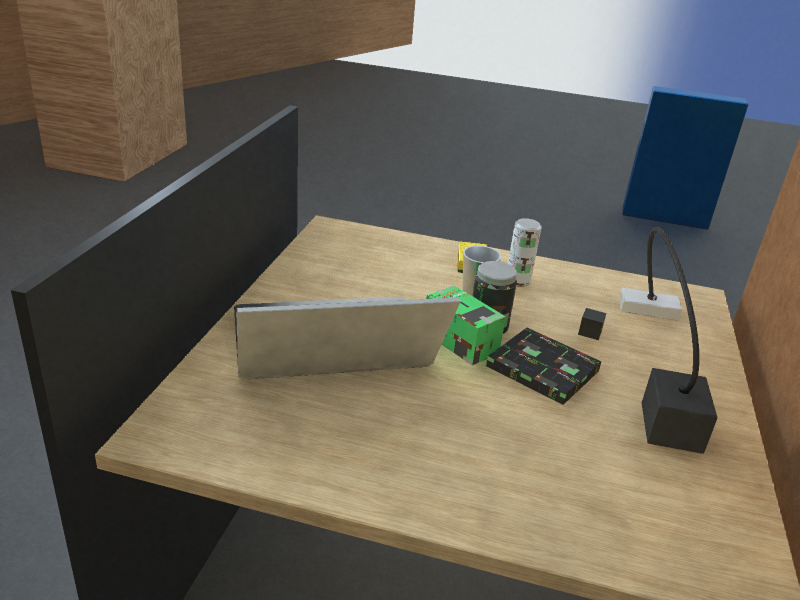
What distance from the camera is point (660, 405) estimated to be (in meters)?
1.083

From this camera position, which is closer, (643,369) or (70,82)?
(643,369)

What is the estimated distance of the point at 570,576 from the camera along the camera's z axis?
895 mm

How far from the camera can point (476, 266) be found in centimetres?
137.9

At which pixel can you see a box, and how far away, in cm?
(471, 327), 123.3 cm

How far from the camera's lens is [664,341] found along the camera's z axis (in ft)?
4.518

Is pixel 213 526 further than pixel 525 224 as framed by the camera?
Yes

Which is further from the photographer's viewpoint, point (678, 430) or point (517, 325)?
point (517, 325)

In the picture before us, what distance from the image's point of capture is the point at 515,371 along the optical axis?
4.013ft

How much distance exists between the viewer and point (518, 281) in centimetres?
150.5

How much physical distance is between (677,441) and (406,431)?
1.339 feet

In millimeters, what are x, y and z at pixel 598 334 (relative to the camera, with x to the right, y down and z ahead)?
(366, 64, 1356)

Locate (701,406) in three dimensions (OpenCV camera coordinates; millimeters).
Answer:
(447, 158, 1089)

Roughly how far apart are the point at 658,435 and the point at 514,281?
1.178 feet

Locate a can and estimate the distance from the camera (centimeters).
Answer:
(524, 249), 146.8 centimeters

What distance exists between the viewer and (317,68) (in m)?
5.551

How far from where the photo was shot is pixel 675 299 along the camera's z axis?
4.809 feet

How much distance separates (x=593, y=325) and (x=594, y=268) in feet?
0.973

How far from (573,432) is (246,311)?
52.7 centimetres
